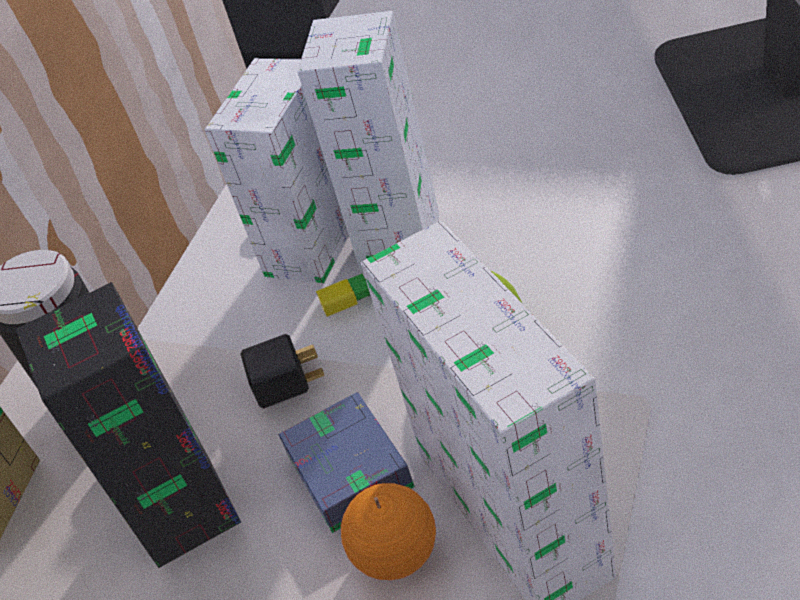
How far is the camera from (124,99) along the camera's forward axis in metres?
1.490

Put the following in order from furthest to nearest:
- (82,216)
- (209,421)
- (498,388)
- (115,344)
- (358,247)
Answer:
(82,216) > (358,247) > (209,421) > (115,344) > (498,388)

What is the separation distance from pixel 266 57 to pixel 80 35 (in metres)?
1.487

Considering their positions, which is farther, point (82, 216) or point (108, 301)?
point (82, 216)

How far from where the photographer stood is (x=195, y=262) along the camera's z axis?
1011 millimetres

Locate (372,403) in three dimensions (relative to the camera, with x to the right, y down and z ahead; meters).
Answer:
(-0.022, 0.082, 0.843)

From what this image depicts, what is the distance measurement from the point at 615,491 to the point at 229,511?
0.278 metres

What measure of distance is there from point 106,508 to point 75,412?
0.641 feet

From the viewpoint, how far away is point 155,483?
28.40 inches

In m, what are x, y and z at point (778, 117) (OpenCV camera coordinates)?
(0.348, -0.168, 0.974)

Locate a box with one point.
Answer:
(127, 423)

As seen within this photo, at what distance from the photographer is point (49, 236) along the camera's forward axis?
1366mm

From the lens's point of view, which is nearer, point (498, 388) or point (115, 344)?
point (498, 388)

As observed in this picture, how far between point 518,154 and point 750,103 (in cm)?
22.1

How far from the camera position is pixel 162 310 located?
3.193ft

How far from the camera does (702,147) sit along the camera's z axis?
968 mm

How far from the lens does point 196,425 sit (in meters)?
0.864

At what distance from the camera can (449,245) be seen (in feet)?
2.121
